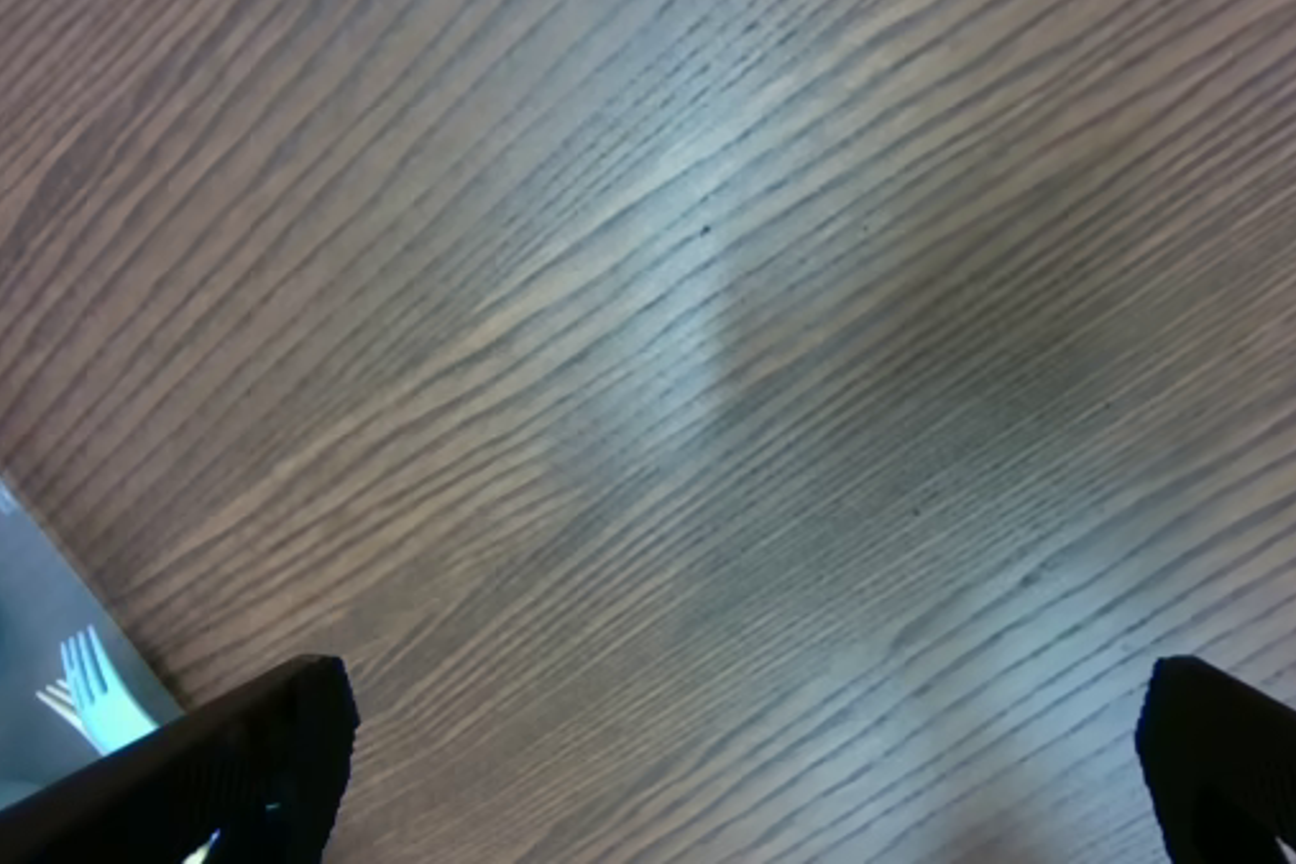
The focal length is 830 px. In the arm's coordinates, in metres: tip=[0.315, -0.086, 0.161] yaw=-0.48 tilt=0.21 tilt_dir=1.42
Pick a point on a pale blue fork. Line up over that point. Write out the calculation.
Pale blue fork: pixel (113, 714)
Going straight down, the gripper lands at: (774, 390)
Offset right in the picture: about -0.239 m
Offset up in the picture: about -0.127 m
Picture right, in the arm's axes = (cos(yaw), sin(yaw)) = (cos(-0.48), sin(-0.48)) = (0.887, -0.462)
Picture up, in the arm's axes = (-sin(yaw), cos(yaw)) = (0.462, 0.887)
Move = offset right * picture right + offset up * picture up = -0.239 * (0.887, -0.462) + (-0.127) * (0.462, 0.887) = (-0.271, -0.002) m
Target = tip + move = (0.315, -0.086) + (-0.271, -0.002) = (0.044, -0.088) m
Distance to move = sqrt((-0.271)^2 + (-0.002)^2) = 0.271 m
Lined up before the move (within 0.02 m)? 0.271 >= 0.02, so no
